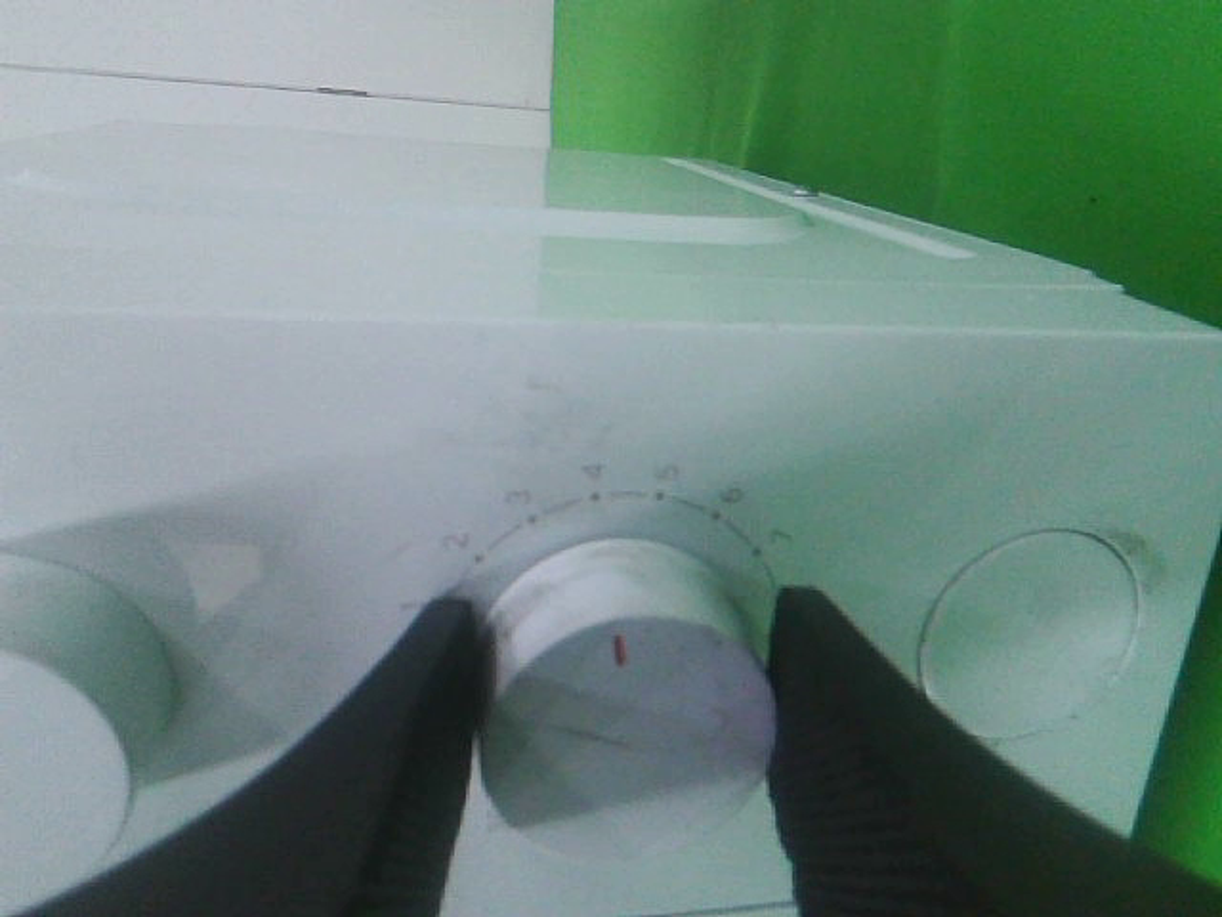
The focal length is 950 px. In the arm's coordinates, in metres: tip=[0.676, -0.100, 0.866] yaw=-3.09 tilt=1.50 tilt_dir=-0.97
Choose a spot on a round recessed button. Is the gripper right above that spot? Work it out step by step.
Round recessed button: pixel (1032, 629)
Spot straight below the gripper: (613, 672)
Gap right in the picture ≈ -0.002 m
Gap up in the picture ≈ 0.011 m
Picture right, in the arm's axes = (cos(yaw), sin(yaw)) = (cos(-3.09), sin(-3.09)) = (-0.999, -0.052)
Picture up, in the arm's axes = (-sin(yaw), cos(yaw)) = (0.052, -0.999)
Move = gap right × picture right + gap up × picture up = -0.002 × (-0.999, -0.052) + 0.011 × (0.052, -0.999) = (0.003, -0.011) m
New position = tip + move = (0.676, -0.100) + (0.003, -0.011) = (0.679, -0.111) m
Length of the move = √(0.003² + (-0.011)²) = 0.011 m
Lined up (within 0.02 m)? 0.011 < 0.02, so yes
